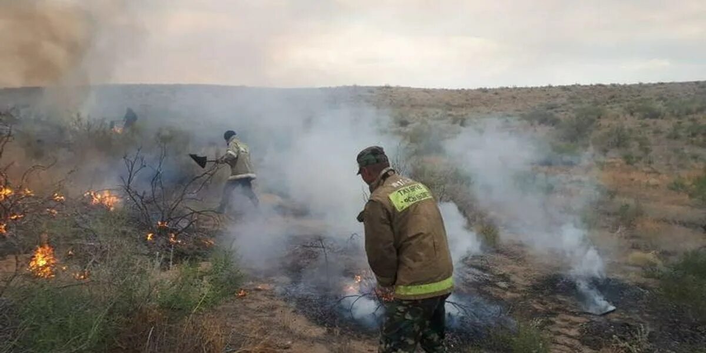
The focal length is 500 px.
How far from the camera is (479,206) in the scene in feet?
30.5

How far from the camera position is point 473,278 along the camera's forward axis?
18.7ft

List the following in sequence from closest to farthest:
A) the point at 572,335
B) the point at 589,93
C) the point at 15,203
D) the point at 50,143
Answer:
the point at 572,335, the point at 15,203, the point at 50,143, the point at 589,93

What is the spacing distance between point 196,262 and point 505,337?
326 cm

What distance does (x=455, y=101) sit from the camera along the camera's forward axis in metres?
32.1

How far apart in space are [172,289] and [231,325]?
706 mm

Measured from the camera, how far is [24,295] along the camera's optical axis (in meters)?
2.99

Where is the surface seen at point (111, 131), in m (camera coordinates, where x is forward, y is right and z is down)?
(11.29, -5.41, -1.01)

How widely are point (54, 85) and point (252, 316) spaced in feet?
32.1

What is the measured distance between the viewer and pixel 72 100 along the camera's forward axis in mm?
12164

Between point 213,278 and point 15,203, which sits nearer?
point 213,278

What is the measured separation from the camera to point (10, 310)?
9.63 ft

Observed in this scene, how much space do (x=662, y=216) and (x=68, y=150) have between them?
11338mm

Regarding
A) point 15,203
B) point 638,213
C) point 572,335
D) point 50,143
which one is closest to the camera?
point 572,335

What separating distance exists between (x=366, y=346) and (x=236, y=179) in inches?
163

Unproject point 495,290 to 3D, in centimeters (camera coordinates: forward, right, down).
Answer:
(538, 152, 122)

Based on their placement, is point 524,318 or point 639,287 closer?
point 524,318

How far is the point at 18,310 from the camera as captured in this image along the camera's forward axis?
2900 mm

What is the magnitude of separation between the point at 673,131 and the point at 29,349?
61.6 ft

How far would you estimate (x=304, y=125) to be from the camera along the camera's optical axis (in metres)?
12.6

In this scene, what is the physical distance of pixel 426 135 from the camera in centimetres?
1572

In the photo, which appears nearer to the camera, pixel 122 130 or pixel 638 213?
pixel 638 213

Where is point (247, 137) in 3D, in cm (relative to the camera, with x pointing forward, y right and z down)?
(1384, -288, -106)
